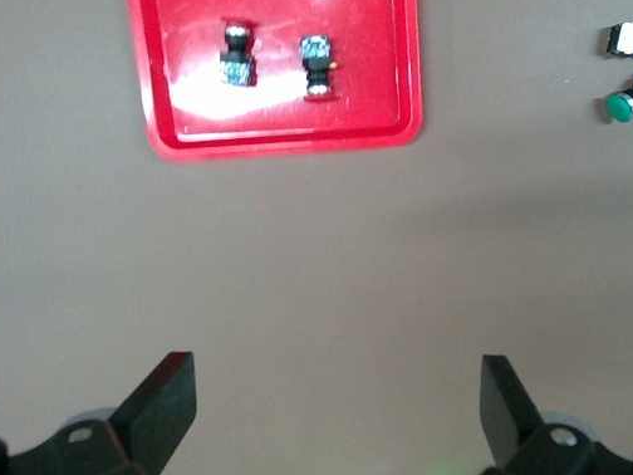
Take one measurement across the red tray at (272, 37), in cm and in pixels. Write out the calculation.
Physical size ~ 33.2 cm
Opposite edges: (135, 46), (417, 28)
Apparent size = sqrt((417 - 135)**2 + (46 - 28)**2) = 283 px
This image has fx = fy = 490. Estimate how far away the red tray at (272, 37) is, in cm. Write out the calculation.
Distance from the camera = focal length * physical size / apparent size = 490 * 33.2 / 283 = 57.5 cm
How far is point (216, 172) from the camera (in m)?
0.626
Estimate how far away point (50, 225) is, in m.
0.635
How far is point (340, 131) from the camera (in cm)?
61.5
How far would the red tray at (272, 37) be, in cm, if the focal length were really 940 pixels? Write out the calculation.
Distance from the camera = focal length * physical size / apparent size = 940 * 33.2 / 283 = 110.3 cm
